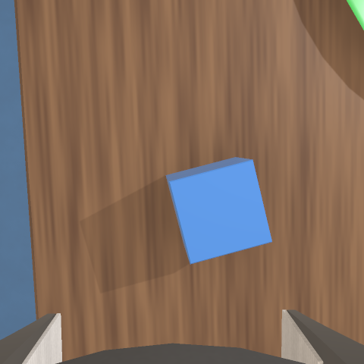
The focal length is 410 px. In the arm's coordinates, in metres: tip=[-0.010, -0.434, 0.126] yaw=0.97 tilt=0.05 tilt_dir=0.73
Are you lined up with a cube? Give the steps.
Cube: at (219, 209)
Going straight down, the gripper lands at: (163, 253)
Error right in the image: about 0.025 m
Error up in the image: about 0.032 m
Image right, in the arm's axes = (cos(yaw), sin(yaw)) = (cos(0.97), sin(0.97)) = (0.565, 0.825)
Image up, in the arm's axes = (-sin(yaw), cos(yaw)) = (-0.825, 0.565)
Move = error right * image right + error up * image up = 0.025 * (0.565, 0.825) + 0.032 * (-0.825, 0.565) = (-0.012, 0.039) m
Target = tip + move = (-0.010, -0.434) + (-0.012, 0.039) = (-0.022, -0.395) m
Length of the move = sqrt((-0.012)^2 + 0.039^2) = 0.041 m
Lined up (within 0.02 m)? 0.041 >= 0.02, so no
